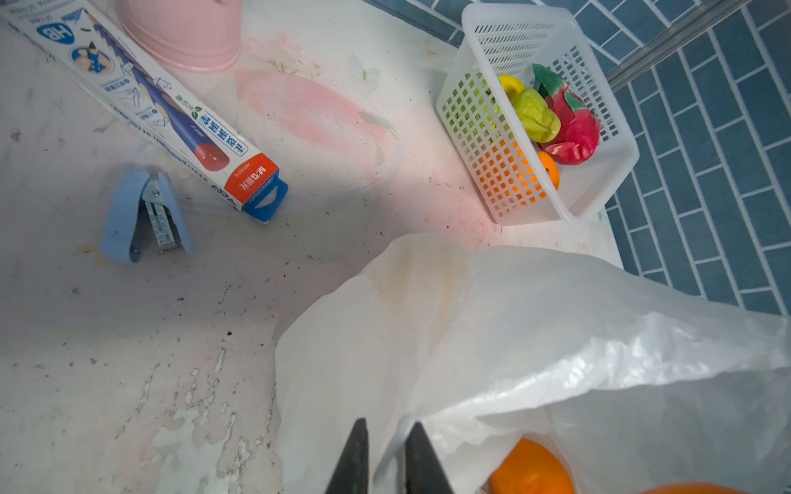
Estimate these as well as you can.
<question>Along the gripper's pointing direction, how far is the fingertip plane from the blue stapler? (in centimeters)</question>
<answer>13.5 cm</answer>
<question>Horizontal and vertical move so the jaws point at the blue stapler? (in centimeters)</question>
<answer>left 17.5 cm, up 3.5 cm</answer>
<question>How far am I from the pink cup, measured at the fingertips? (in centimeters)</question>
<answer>29.7 cm</answer>
